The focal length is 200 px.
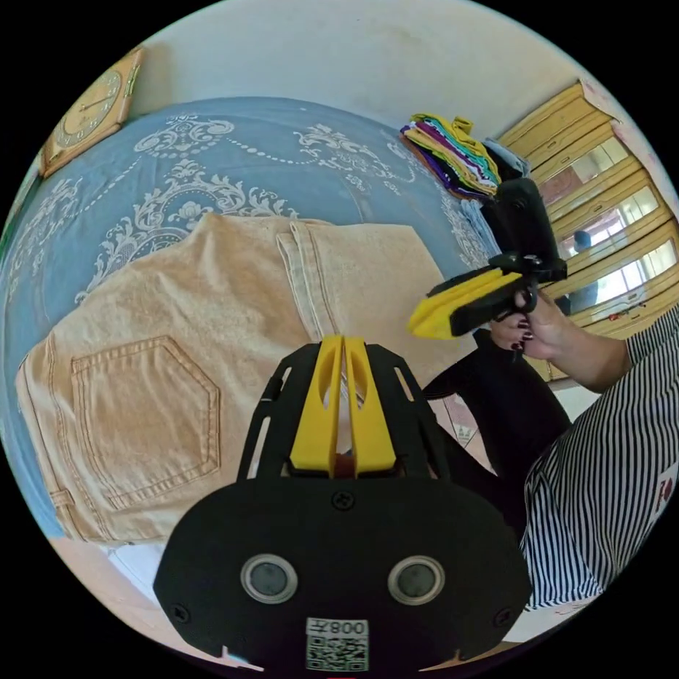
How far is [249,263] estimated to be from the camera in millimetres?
226

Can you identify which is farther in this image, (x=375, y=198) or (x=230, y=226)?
(x=375, y=198)

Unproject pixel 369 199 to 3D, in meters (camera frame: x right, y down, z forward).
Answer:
(0.064, -0.313, 0.392)

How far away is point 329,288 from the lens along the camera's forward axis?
0.259 metres

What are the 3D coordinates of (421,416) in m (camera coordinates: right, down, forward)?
(0.032, 0.031, 0.074)

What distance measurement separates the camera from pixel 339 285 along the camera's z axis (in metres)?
0.266

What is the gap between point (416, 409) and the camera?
77 millimetres

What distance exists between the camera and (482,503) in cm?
4.0

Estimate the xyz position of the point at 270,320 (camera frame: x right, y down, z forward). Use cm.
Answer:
(-7.6, -2.1, 21.7)

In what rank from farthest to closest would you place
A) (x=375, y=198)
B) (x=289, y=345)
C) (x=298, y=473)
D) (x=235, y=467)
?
(x=375, y=198) → (x=289, y=345) → (x=235, y=467) → (x=298, y=473)

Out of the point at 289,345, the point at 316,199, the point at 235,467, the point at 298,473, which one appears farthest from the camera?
the point at 316,199

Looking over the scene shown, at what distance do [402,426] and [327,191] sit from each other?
43.0 cm

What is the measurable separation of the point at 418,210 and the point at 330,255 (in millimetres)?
379

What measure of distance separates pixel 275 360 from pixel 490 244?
0.827m

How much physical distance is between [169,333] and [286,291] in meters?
0.143

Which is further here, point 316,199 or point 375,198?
point 375,198

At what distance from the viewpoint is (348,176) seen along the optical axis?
1.288 ft

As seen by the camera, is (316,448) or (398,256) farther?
(398,256)

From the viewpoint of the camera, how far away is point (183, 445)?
0.463ft

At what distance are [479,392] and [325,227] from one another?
0.455 m

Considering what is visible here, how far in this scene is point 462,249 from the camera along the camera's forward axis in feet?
1.673

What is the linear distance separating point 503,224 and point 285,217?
0.775m

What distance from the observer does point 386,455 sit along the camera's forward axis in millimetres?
62
